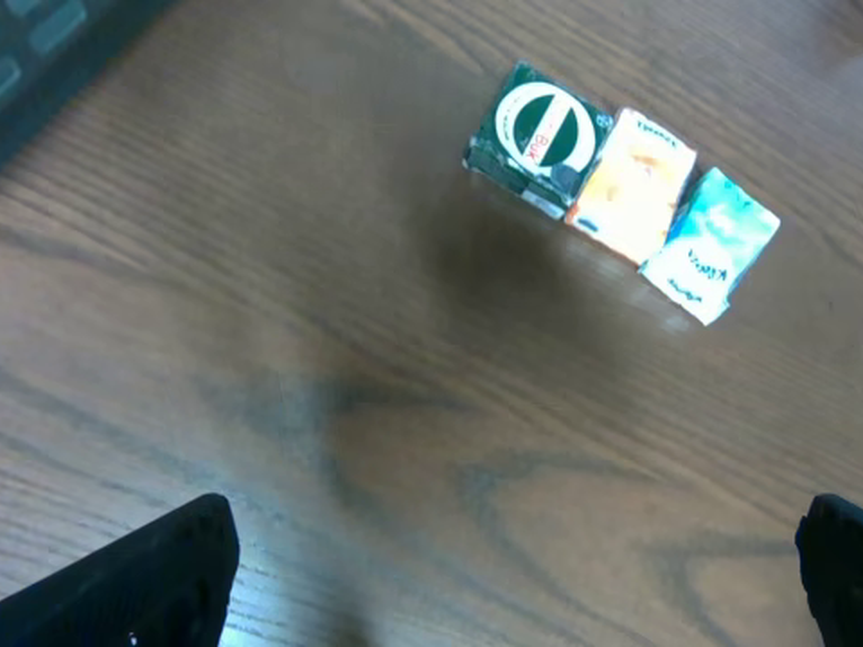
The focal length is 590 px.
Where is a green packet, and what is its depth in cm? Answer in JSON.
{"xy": [534, 144], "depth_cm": 30.4}
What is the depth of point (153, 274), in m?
0.259
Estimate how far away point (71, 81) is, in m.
0.259
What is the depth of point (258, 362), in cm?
26.3
